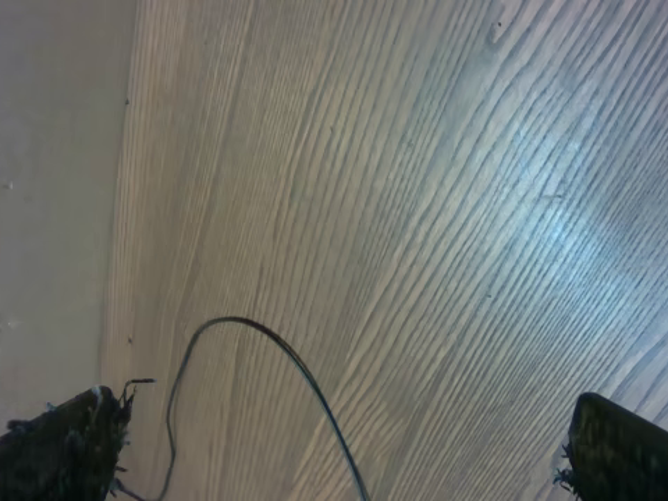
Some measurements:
- Taking 94 centimetres as the threshold, is the spot at pixel 135,354 beyond it from the camera? Yes or no?
- No
- Find the depth of the spot at pixel 75,320. Roughly is fine. Answer in a sentence.
- The range from the camera to the spot at pixel 75,320 is 64 centimetres.
- From the camera's point of view, how much farther is the spot at pixel 305,64 than the spot at pixel 544,388? Roughly is fine. Answer in a sentence.
- Compared with the spot at pixel 544,388, the spot at pixel 305,64 is farther from the lens by 7 centimetres.
- The spot at pixel 135,354 and the spot at pixel 544,388: distance? Roughly is fine. Answer in a sentence.
- Going straight from the spot at pixel 135,354 to the spot at pixel 544,388 covers 54 centimetres.
- What is the distance between the camera and the spot at pixel 160,447? Roughly is fine. Answer in a sentence.
- The distance from the camera to the spot at pixel 160,447 comes out to 64 centimetres.
